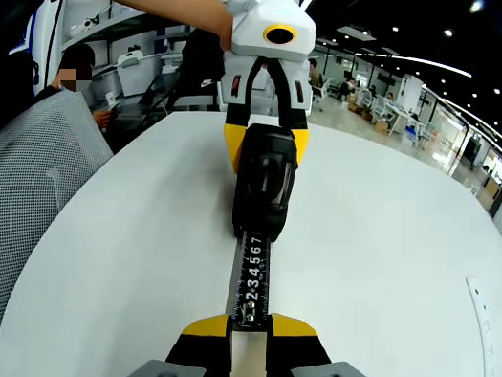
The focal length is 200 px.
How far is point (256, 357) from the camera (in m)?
0.107
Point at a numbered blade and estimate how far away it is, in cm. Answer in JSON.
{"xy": [251, 308], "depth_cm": 12.1}
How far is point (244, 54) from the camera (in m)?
0.149
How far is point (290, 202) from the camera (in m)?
0.221
